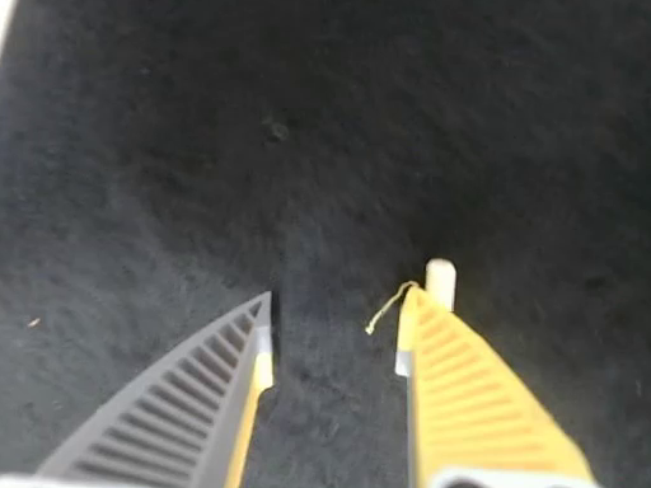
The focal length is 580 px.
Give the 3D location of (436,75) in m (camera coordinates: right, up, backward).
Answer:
(0.021, 0.032, -0.109)

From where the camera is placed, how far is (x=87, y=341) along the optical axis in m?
0.14

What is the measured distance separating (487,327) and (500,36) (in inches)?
2.36

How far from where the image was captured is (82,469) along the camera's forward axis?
80 millimetres

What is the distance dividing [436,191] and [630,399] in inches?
2.53

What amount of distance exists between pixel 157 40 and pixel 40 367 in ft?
0.27

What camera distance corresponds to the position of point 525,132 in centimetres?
11.2

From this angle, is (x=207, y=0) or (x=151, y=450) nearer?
(x=151, y=450)

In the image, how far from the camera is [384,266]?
12.4 cm

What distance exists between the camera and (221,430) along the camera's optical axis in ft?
0.30

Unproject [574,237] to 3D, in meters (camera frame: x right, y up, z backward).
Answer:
(0.050, 0.001, -0.119)

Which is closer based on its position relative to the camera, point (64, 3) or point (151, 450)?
point (151, 450)

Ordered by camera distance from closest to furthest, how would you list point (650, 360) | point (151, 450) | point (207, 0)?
1. point (151, 450)
2. point (207, 0)
3. point (650, 360)

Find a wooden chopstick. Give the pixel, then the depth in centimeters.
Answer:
[438,280], 12.2 centimeters

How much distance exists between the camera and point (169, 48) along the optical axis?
0.11 metres

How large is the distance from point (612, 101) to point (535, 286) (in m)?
0.04

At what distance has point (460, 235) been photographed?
12.0 cm

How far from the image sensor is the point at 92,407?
0.14m
